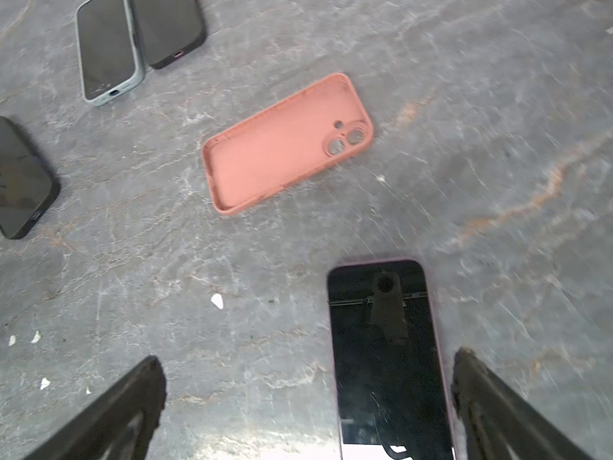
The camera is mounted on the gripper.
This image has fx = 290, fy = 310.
camera to the empty pink phone case distance pls
Answer in mm. approximately 260 mm
What's the biggest dimension of the empty pink phone case, in mm? approximately 154 mm
nearer the camera? the bare purple-edged phone at [386, 361] or the black-cased phone at [10, 177] the bare purple-edged phone
Distance, the empty pink phone case at [286, 142] to the bare purple-edged phone at [386, 361], in mm? approximately 178 mm
